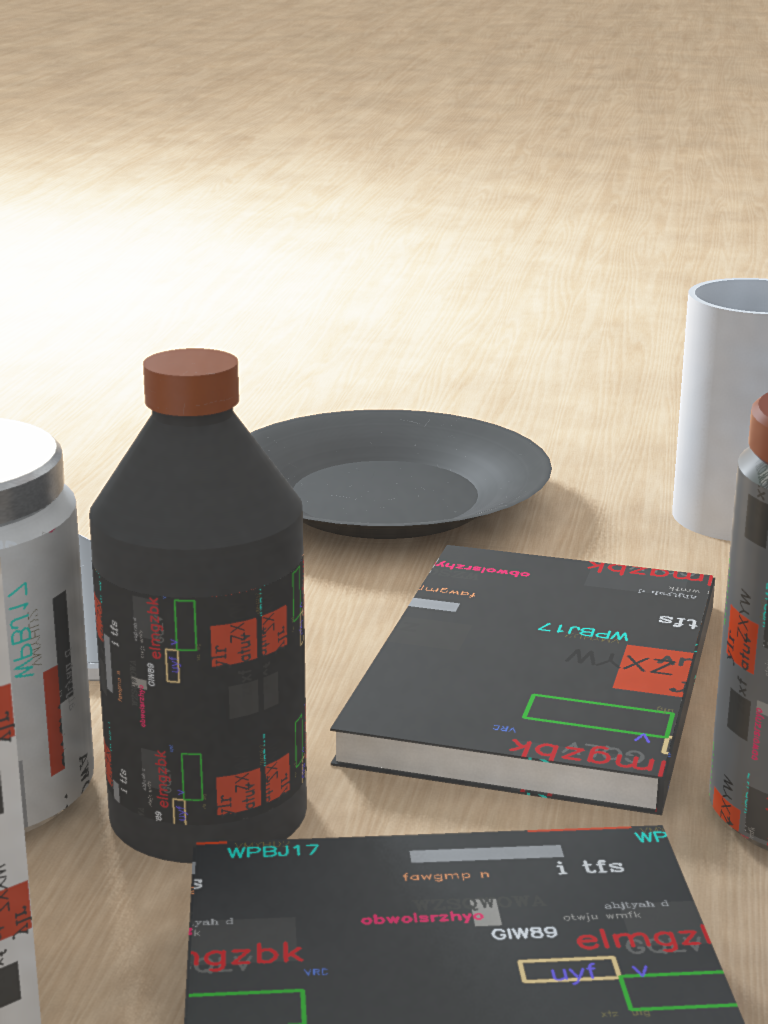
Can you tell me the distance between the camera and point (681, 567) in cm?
79.0

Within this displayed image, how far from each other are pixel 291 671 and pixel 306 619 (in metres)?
0.18

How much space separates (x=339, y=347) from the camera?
3.676ft

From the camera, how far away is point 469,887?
50.0 centimetres

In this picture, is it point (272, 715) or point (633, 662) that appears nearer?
point (272, 715)

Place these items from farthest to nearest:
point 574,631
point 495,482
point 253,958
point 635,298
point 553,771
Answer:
point 635,298 > point 495,482 > point 574,631 > point 553,771 > point 253,958

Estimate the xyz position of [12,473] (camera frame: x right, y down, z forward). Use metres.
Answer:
(-0.118, -0.012, 0.539)

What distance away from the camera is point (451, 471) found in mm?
895

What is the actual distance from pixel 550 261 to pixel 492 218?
0.532ft

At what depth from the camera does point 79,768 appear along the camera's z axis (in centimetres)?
58.8

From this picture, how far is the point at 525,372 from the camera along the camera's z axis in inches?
42.17

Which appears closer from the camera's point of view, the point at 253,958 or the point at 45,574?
the point at 253,958

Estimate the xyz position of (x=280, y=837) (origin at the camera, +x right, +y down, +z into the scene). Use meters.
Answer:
(-0.035, 0.110, 0.574)

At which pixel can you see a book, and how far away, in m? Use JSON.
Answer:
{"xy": [534, 679], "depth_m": 0.653}

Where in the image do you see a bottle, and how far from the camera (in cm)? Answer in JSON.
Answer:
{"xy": [199, 622], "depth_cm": 53.0}

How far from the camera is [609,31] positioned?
2856 millimetres

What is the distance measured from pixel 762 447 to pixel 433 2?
294.7cm

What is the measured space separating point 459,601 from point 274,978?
279mm

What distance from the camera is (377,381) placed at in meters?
1.05
